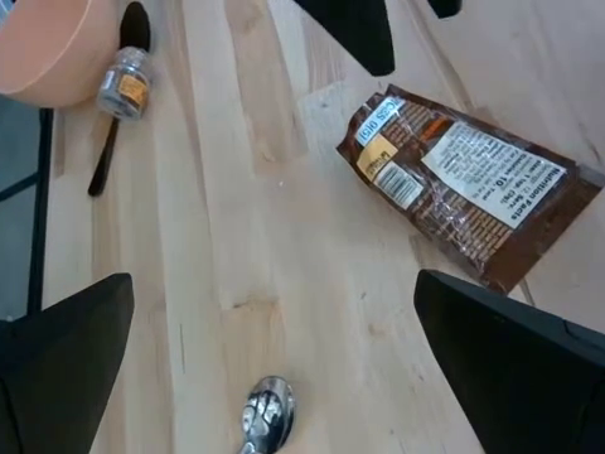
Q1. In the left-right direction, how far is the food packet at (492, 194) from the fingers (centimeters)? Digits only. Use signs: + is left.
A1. -12.4

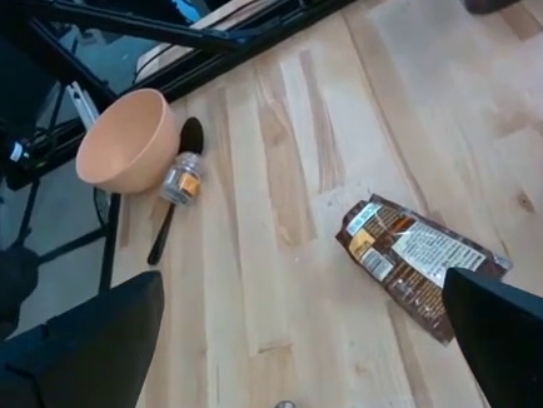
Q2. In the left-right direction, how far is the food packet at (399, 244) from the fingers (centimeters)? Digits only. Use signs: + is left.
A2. -9.1

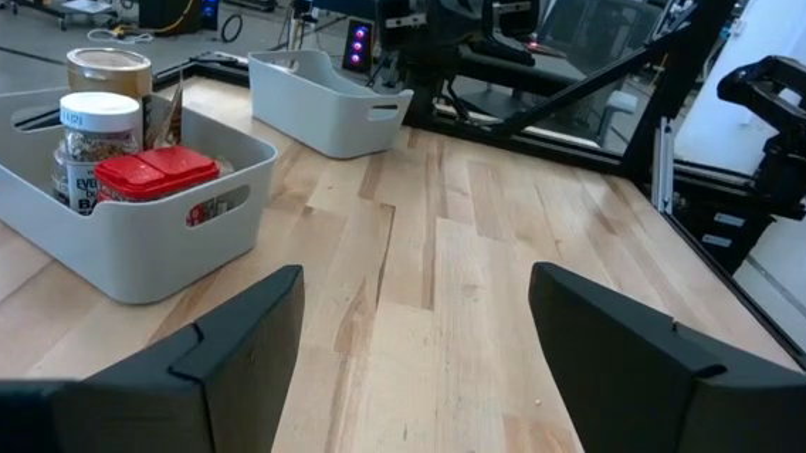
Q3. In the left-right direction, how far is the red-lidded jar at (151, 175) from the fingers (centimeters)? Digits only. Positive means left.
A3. 14.6

